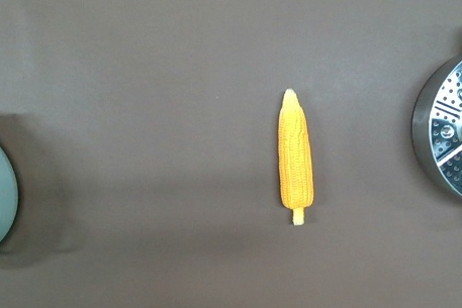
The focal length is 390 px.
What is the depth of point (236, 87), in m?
0.604
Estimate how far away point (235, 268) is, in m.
0.654
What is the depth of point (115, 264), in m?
0.661
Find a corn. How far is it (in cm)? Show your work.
Location: (295, 161)
Opposite edges: (291, 89), (299, 224)
Span in pixels = sqrt((299 - 291)^2 + (224 - 89)^2) = 135 px
Real span ≈ 20.8 cm
Distance from the camera = focal length * real span / span in pixels = 390 * 20.8 / 135 = 60.1 cm
